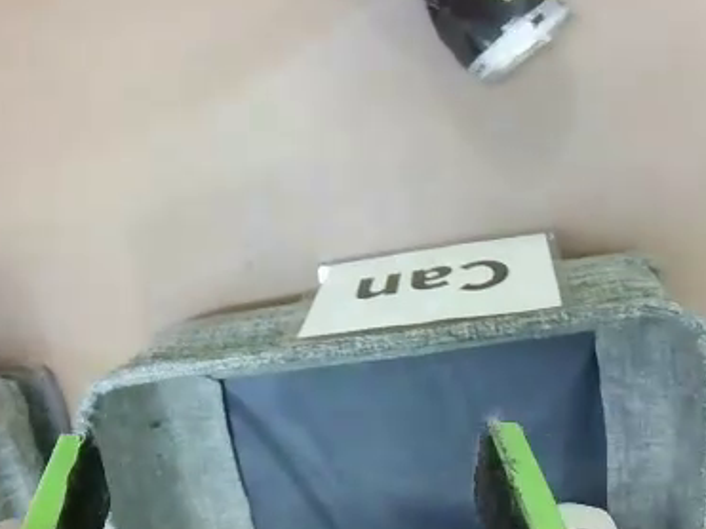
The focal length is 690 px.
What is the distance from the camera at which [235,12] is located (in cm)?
34.5

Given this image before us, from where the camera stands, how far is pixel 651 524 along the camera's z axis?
322 mm

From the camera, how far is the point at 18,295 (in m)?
0.40

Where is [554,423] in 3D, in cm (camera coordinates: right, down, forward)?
(10.4, 8.0, 33.5)

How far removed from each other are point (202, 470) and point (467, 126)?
240 mm

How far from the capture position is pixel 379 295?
30.4cm

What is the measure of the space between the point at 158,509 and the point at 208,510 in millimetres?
36

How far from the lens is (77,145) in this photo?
1.237ft

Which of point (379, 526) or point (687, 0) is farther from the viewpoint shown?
point (379, 526)

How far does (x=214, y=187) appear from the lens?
1.194 feet

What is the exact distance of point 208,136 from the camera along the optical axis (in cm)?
36.0

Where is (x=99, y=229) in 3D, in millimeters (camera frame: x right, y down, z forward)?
(-147, -21, 382)

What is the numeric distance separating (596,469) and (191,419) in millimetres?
223

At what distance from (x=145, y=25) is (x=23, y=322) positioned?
203 millimetres

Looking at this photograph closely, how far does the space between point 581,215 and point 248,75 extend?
18.4 cm

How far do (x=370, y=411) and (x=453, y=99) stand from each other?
0.17m

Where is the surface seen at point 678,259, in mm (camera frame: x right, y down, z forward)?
(164, -2, 321)

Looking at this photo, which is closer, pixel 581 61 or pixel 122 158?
pixel 581 61

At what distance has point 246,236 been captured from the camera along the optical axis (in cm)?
36.5

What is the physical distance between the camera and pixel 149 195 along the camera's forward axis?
37.2cm

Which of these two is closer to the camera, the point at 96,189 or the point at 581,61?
the point at 581,61
